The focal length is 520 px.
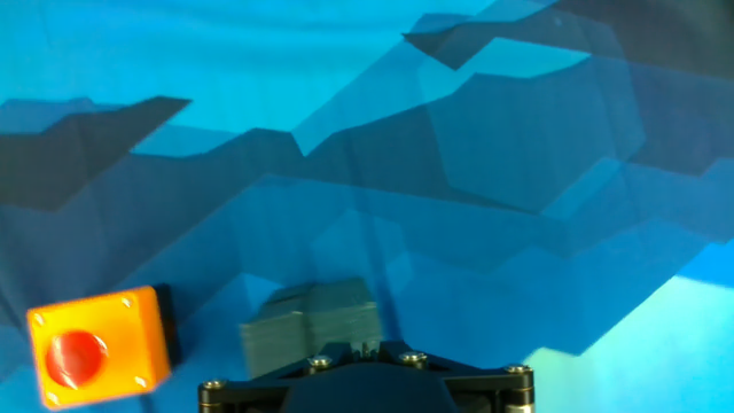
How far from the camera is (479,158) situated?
17.35 inches

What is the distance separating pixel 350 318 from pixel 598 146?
0.28 meters

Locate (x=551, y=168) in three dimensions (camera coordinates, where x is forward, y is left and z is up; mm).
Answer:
(441, -152, 39)

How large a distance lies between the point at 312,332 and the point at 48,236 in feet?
0.94

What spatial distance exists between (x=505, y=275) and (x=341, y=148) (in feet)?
0.58

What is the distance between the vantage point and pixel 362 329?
11.59 inches

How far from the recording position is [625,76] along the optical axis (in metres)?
0.44

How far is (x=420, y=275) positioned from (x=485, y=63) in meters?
0.19

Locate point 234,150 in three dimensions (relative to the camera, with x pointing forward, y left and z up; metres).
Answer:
(0.441, 0.117, 0.054)

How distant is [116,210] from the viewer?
44.1 centimetres

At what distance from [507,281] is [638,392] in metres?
0.14

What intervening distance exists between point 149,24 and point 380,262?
0.920 feet

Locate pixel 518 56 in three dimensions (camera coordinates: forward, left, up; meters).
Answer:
(0.440, -0.125, 0.133)

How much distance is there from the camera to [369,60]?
440mm

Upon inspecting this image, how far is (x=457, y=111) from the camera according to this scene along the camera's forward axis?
44.1 cm

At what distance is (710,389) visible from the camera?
1.446ft

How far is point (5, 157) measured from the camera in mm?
441

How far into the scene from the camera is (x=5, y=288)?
1.443ft
